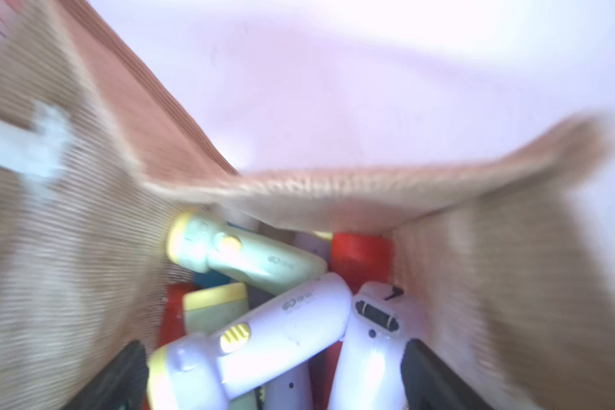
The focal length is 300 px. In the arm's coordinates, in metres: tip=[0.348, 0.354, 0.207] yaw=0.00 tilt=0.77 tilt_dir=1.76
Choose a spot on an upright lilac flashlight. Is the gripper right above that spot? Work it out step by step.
Upright lilac flashlight: at (369, 364)
Spot straight below the gripper: (304, 323)
Gap right in the picture ~ 0.034 m
Gap up in the picture ~ -0.015 m
Picture right, in the arm's axes = (cos(yaw), sin(yaw)) = (cos(0.00), sin(0.00)) = (1.000, 0.000)
Picture up, in the arm's axes = (-sin(yaw), cos(yaw)) = (0.000, 1.000)
Move = gap right * picture right + gap up * picture up = 0.034 * (1.000, 0.000) + (-0.015) * (0.000, 1.000) = (0.034, -0.015) m
New position = tip + move = (0.348, 0.354) + (0.034, -0.015) = (0.382, 0.339) m
Length of the move = sqrt(0.034**2 + (-0.015)**2) = 0.037 m
Lined up (within 0.02 m)? 0.037 >= 0.02, so no
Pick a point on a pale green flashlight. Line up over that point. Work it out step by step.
Pale green flashlight: at (253, 258)
Spot straight below the gripper: (304, 323)
Gap right in the picture ~ -0.039 m
Gap up in the picture ~ 0.037 m
Picture right, in the arm's axes = (cos(yaw), sin(yaw)) = (cos(0.00), sin(0.00)) = (1.000, 0.000)
Picture up, in the arm's axes = (-sin(yaw), cos(yaw)) = (0.000, 1.000)
Move = gap right * picture right + gap up * picture up = -0.039 * (1.000, 0.000) + 0.037 * (0.000, 1.000) = (-0.039, 0.037) m
New position = tip + move = (0.348, 0.354) + (-0.039, 0.037) = (0.309, 0.391) m
Length of the move = sqrt((-0.039)**2 + 0.037**2) = 0.054 m
Already lined up (within 0.02 m)? 0.054 >= 0.02, so no
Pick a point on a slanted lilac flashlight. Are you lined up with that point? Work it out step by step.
Slanted lilac flashlight: at (277, 337)
Spot straight below the gripper: (304, 323)
Gap right in the picture ~ -0.015 m
Gap up in the picture ~ -0.007 m
Picture right, in the arm's axes = (cos(yaw), sin(yaw)) = (cos(0.00), sin(0.00)) = (1.000, 0.000)
Picture up, in the arm's axes = (-sin(yaw), cos(yaw)) = (0.000, 1.000)
Move = gap right * picture right + gap up * picture up = -0.015 * (1.000, 0.000) + (-0.007) * (0.000, 1.000) = (-0.015, -0.007) m
New position = tip + move = (0.348, 0.354) + (-0.015, -0.007) = (0.333, 0.347) m
Length of the move = sqrt((-0.015)**2 + (-0.007)**2) = 0.017 m
Lined up (within 0.02 m)? 0.017 < 0.02, so yes
